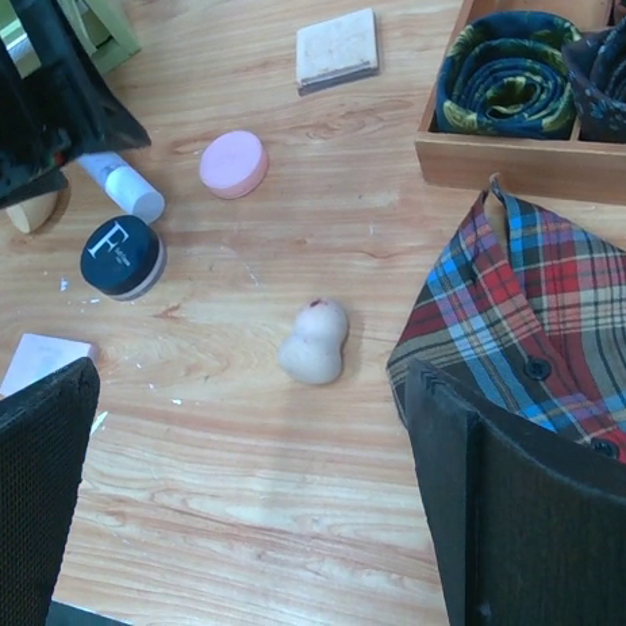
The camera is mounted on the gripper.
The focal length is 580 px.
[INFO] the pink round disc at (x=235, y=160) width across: 5.3 centimetres
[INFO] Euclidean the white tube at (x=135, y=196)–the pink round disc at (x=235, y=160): 8.4 centimetres
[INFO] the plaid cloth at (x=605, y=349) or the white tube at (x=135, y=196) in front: the plaid cloth
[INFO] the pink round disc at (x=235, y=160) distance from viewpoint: 45.0 centimetres
